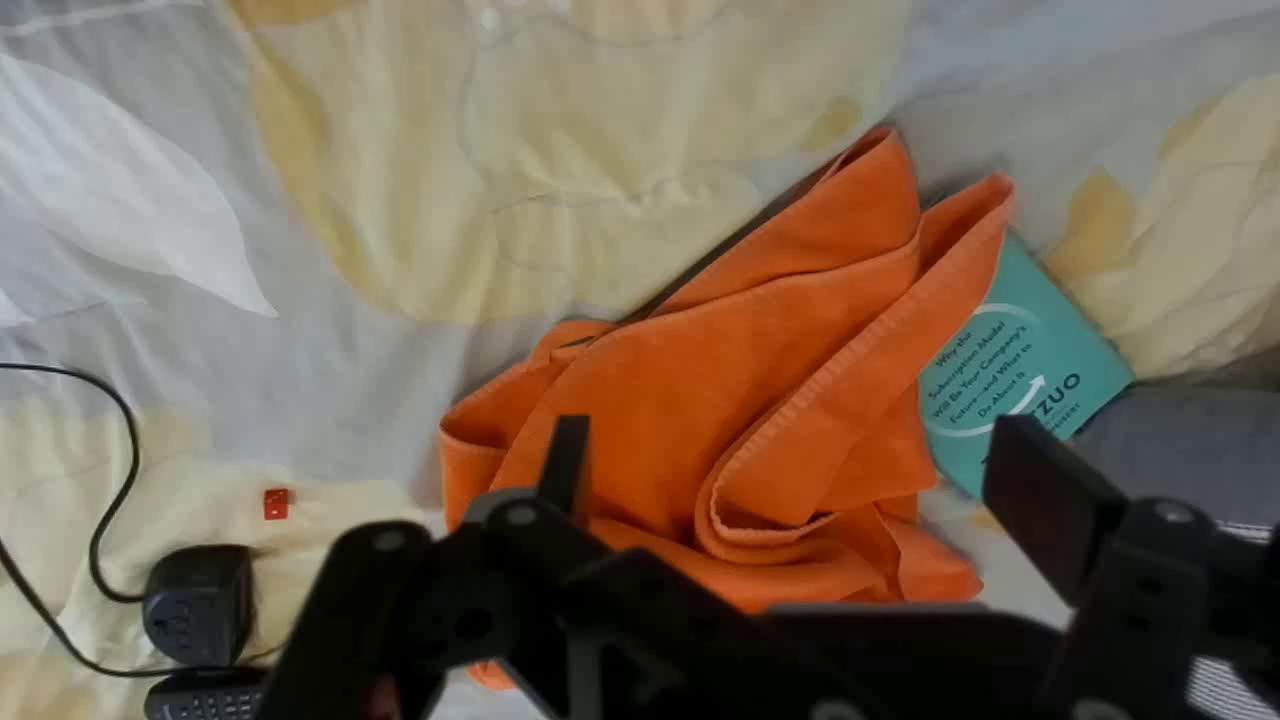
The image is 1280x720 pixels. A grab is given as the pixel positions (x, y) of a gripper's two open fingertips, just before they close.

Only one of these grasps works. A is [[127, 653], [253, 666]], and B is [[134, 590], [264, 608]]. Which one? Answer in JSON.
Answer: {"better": "B", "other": "misses"}

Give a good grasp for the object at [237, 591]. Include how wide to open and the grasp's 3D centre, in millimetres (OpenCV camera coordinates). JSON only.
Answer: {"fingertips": [[139, 602], [262, 606]], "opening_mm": 84, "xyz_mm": [-334, 182, 554]}

